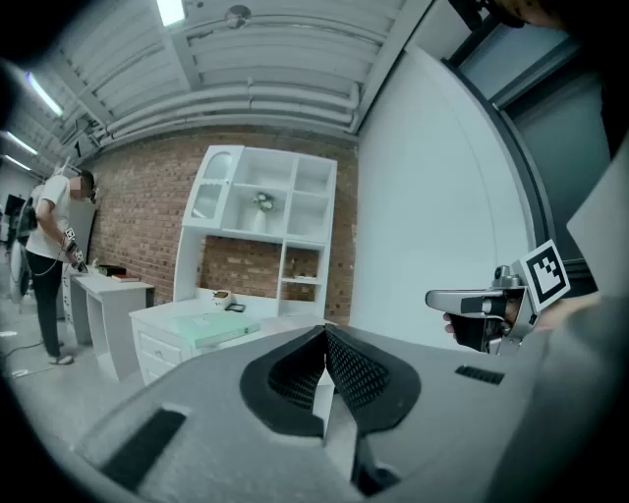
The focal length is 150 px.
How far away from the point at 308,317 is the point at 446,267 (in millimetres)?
711

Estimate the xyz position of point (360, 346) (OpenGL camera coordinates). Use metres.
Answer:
(0.024, -0.054, -0.075)

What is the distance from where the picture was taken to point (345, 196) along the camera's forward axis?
1338 millimetres

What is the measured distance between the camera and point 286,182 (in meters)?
1.17

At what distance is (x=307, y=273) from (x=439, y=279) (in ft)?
3.01

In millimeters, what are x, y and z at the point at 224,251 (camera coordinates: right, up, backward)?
(-775, 12, -1099)

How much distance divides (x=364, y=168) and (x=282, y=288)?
1.32 m

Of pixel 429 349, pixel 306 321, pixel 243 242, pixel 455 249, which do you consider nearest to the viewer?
pixel 429 349

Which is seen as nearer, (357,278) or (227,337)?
(227,337)

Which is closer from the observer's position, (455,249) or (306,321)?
(455,249)

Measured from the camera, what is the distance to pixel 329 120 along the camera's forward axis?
121.0 centimetres

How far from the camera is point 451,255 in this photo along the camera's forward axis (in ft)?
1.51

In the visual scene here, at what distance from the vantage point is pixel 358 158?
142.4cm

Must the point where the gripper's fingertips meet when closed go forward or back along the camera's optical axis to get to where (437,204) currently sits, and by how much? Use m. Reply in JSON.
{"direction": "forward", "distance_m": 0.426}

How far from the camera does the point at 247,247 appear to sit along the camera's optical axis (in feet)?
3.73

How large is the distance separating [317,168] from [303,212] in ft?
1.24

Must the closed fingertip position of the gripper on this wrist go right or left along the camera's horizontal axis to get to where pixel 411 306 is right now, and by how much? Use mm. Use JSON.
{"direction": "right", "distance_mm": 436}

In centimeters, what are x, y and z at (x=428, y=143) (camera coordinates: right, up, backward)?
(56.0, 55.5, -55.3)

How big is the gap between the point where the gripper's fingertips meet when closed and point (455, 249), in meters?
0.61

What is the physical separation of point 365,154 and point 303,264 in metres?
1.21

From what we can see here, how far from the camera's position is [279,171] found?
1.16m

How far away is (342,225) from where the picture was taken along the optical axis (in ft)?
4.27

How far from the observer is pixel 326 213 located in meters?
1.03

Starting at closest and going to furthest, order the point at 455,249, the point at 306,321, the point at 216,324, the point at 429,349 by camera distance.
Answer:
the point at 429,349
the point at 455,249
the point at 216,324
the point at 306,321

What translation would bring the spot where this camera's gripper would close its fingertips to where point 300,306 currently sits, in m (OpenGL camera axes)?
(-0.151, -0.354, -0.972)

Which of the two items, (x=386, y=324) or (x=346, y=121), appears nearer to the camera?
(x=386, y=324)

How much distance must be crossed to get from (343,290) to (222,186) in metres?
1.21
